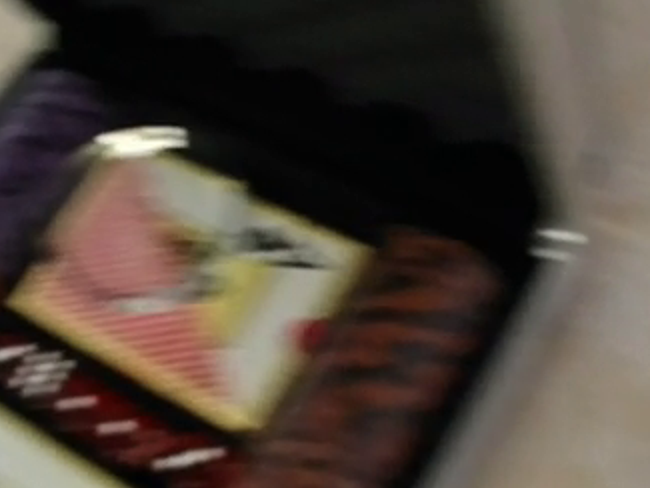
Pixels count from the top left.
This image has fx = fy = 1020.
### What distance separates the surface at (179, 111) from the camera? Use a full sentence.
Measured from the camera, the surface at (179, 111) is 32.5 centimetres away.

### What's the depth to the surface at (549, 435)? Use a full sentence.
Seen from the camera, the surface at (549, 435) lies at a depth of 28.7 centimetres.

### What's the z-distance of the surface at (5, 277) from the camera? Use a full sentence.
Along the camera's viewing axis, the surface at (5, 277) is 31.6 centimetres out.

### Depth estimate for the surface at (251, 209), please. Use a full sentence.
The surface at (251, 209) has a depth from the camera of 30.9 centimetres.

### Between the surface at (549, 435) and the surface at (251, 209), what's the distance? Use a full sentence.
Measured point to point, the surface at (549, 435) and the surface at (251, 209) are 11.1 centimetres apart.

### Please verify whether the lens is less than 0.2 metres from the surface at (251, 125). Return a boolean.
False

